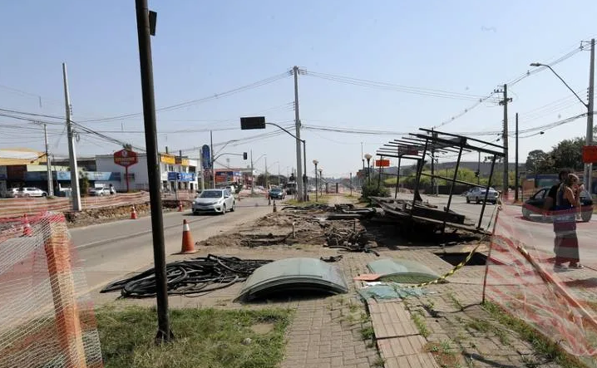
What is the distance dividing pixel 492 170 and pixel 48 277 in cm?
989

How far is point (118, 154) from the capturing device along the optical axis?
32892mm

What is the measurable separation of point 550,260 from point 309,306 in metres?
3.55

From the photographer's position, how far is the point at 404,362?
3.39m

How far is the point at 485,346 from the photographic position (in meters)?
3.61

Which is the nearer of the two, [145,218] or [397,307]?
[397,307]

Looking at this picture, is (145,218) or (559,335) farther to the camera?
(145,218)

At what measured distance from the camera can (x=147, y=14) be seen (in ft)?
14.1

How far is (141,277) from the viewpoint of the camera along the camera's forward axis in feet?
24.3

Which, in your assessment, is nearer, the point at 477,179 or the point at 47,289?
the point at 47,289

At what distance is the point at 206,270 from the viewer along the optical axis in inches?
306

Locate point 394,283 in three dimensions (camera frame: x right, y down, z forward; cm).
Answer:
(148, 153, 618)

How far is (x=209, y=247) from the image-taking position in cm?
1170

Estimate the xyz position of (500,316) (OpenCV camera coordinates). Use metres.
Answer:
(2.27, 1.50, 4.37)

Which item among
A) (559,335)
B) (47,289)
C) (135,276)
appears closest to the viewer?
(47,289)

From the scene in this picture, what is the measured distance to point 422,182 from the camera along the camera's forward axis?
141 feet

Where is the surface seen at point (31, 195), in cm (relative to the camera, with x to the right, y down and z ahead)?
(-2335, 130, 4170)

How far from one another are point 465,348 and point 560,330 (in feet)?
2.93

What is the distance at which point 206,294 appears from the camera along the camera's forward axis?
21.6 feet

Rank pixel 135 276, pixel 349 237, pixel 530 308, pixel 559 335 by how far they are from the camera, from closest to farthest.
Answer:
pixel 559 335 → pixel 530 308 → pixel 135 276 → pixel 349 237

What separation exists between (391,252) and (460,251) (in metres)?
1.76

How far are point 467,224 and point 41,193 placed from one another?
43.5 m

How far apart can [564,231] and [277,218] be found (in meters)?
12.7
